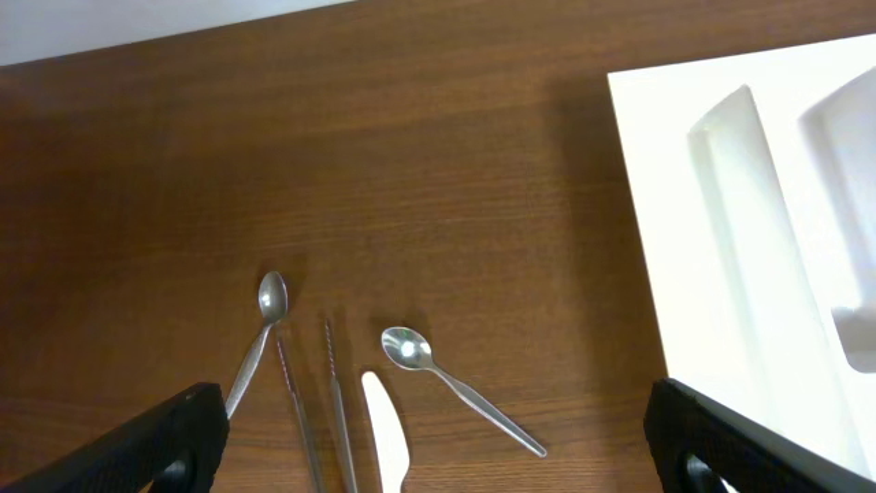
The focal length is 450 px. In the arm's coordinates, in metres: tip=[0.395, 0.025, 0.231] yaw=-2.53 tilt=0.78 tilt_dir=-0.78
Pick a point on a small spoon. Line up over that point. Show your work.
Small spoon: at (271, 288)
Where the gripper would land: (494, 395)
Error right in the image ≈ -0.174 m
Error up in the image ≈ 0.079 m
Image right, in the arm's axes = (cos(yaw), sin(yaw)) = (cos(-2.53), sin(-2.53)) = (-0.819, -0.574)
Image up, in the arm's axes = (-sin(yaw), cos(yaw)) = (0.574, -0.819)
Move = error right × image right + error up × image up = -0.174 × (-0.819, -0.574) + 0.079 × (0.574, -0.819) = (0.188, 0.035) m
Target = tip + move = (0.395, 0.025) + (0.188, 0.035) = (0.583, 0.060) m
Distance to move = √(0.188² + 0.035²) = 0.191 m
Lined up already (within 0.02 m)? 0.191 ≥ 0.02, so no
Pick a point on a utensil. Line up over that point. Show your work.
Utensil: at (405, 347)
Where the gripper would land: (494, 395)
Error right in the image ≈ -0.066 m
Error up in the image ≈ 0.034 m
Image right, in the arm's axes = (cos(yaw), sin(yaw)) = (cos(-2.53), sin(-2.53)) = (-0.819, -0.574)
Image up, in the arm's axes = (-sin(yaw), cos(yaw)) = (0.574, -0.819)
Move = error right × image right + error up × image up = -0.066 × (-0.819, -0.574) + 0.034 × (0.574, -0.819) = (0.074, 0.010) m
Target = tip + move = (0.395, 0.025) + (0.074, 0.010) = (0.469, 0.035) m
Distance to move = √(0.074² + 0.010²) = 0.075 m
Lined up already (within 0.02 m)? 0.075 ≥ 0.02, so no
